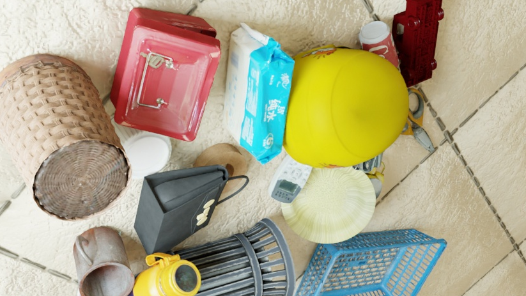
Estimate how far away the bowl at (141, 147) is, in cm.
91.4
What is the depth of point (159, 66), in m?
0.78
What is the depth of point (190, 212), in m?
0.97
